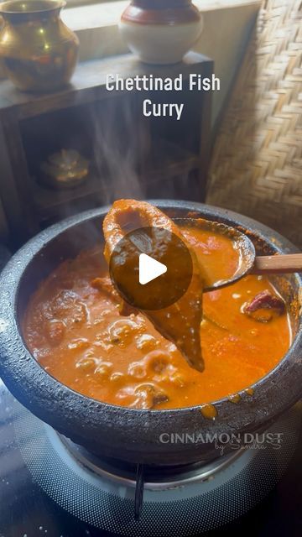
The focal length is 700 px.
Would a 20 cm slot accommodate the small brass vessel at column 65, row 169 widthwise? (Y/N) Y
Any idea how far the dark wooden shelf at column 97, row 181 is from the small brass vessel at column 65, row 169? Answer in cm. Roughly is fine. 7 cm
